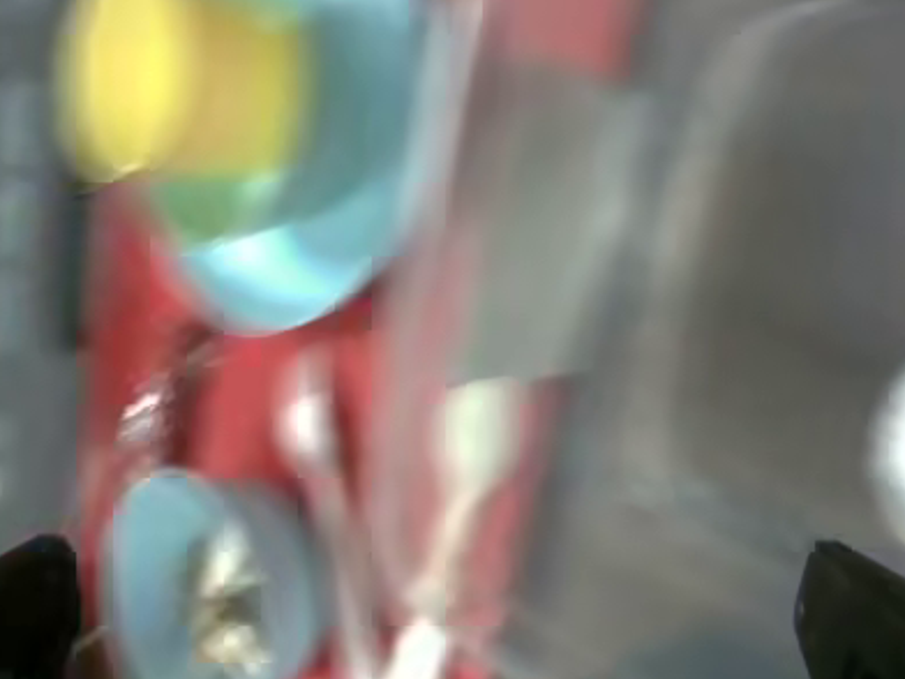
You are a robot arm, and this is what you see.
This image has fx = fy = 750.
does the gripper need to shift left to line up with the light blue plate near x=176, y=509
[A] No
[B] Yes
B
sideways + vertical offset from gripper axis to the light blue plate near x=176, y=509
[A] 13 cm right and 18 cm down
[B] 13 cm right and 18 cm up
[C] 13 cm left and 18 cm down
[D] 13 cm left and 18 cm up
C
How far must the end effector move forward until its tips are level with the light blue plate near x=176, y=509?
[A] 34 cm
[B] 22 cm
B
